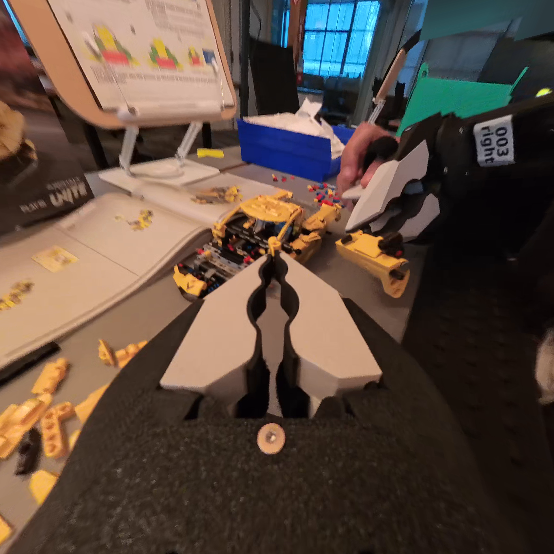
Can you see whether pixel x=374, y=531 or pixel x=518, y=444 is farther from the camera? pixel x=518, y=444
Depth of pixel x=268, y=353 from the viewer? 21.4 centimeters
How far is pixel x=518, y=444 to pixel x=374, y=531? 19.5 centimeters
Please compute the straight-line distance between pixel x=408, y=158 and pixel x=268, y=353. 19.8 centimeters
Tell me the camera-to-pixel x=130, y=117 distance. 36.4 centimeters
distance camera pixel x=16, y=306 22.7 centimeters
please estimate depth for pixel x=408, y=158 18.0 centimeters
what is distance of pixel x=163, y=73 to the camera 40.5 centimeters
